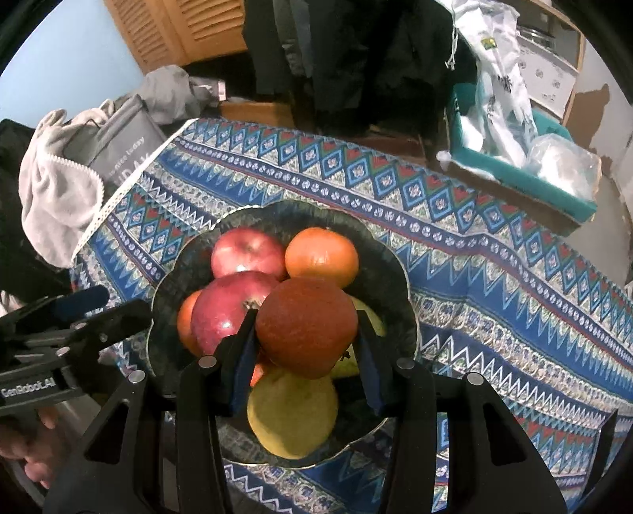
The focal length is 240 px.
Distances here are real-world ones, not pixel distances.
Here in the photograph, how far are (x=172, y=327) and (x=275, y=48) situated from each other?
0.563 metres

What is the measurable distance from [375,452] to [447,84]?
0.590 meters

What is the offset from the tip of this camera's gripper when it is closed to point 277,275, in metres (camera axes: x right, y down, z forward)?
(-0.026, -0.020, 0.079)

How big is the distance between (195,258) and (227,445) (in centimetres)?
19.6

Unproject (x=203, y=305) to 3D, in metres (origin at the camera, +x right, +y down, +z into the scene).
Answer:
(-0.067, 0.032, 0.148)

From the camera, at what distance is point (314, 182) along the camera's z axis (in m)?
0.297

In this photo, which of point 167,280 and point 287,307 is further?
point 167,280

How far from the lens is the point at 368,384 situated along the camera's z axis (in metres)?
0.077

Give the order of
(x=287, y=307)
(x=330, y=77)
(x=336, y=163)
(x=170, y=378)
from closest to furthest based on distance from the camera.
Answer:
(x=170, y=378)
(x=287, y=307)
(x=336, y=163)
(x=330, y=77)

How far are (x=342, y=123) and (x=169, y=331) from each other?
71.7 cm

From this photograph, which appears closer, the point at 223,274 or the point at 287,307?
the point at 287,307

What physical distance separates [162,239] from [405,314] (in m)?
0.329

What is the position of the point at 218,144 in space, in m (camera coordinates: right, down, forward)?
(-0.152, -0.193, 0.372)

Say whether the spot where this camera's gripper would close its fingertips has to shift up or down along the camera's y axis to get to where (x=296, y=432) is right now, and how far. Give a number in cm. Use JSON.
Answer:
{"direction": "down", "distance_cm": 7.0}

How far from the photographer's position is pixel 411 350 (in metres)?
0.152

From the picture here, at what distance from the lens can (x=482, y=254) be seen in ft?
0.613

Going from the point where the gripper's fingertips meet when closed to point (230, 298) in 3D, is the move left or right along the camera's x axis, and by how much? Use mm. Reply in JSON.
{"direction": "left", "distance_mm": 48}

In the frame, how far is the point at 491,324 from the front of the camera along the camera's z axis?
0.164 m

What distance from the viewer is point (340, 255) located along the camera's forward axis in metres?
0.193

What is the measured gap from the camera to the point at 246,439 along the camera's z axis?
6.76 inches

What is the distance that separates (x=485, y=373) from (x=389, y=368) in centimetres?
16.1

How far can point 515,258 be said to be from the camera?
18.0 centimetres

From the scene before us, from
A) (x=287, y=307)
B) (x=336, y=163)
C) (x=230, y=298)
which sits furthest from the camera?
(x=336, y=163)

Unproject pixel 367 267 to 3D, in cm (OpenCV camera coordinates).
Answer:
(5.3, 1.0, 20.6)

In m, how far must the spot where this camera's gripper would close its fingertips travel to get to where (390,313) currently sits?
0.083

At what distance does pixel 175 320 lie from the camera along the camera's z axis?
22.1cm
